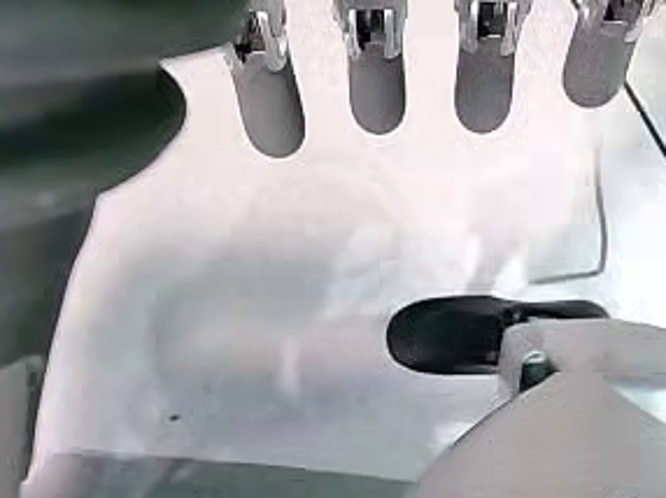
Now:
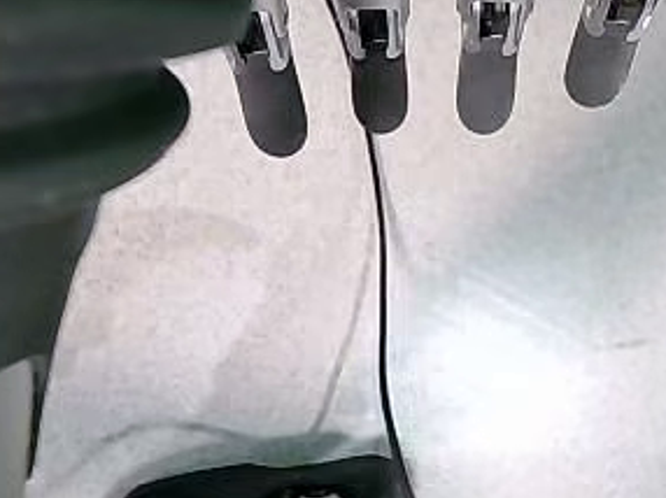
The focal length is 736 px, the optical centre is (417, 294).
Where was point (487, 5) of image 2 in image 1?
on the gripper
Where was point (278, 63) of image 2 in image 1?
on the gripper
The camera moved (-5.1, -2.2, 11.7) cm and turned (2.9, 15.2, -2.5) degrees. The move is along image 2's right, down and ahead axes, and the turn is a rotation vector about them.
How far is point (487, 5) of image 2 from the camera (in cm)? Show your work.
Same point in image 1: it moves with the camera, so can't triangulate
Estimated depth ≈ 16.3 cm
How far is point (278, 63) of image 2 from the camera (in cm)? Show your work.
Same point in image 1: it moves with the camera, so can't triangulate
Estimated depth ≈ 16.3 cm
